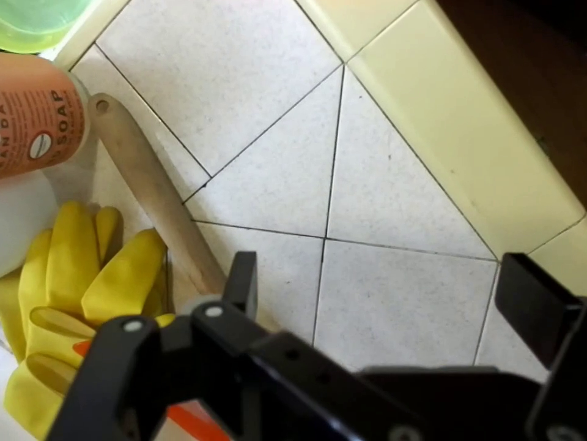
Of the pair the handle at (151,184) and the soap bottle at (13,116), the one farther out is the handle.
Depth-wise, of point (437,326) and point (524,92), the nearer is point (437,326).
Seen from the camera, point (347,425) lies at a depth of 71 mm.
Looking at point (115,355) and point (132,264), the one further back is point (132,264).
